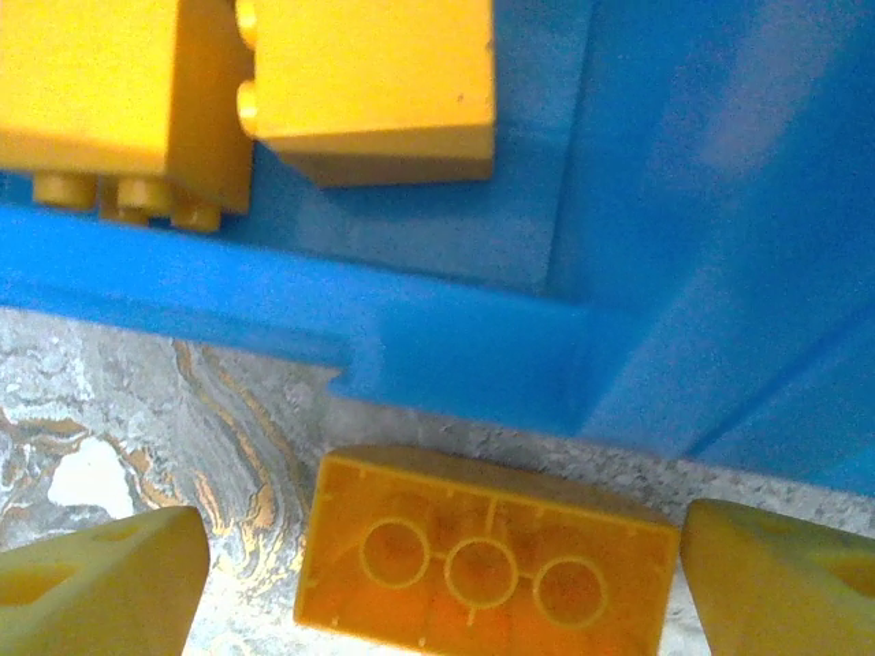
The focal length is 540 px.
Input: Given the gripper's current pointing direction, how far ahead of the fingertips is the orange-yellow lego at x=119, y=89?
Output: about 2.7 cm
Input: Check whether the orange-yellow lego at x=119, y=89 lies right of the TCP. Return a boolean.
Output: false
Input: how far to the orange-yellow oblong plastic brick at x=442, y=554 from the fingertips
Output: about 0.7 cm
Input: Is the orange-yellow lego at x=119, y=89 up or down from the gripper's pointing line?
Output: up
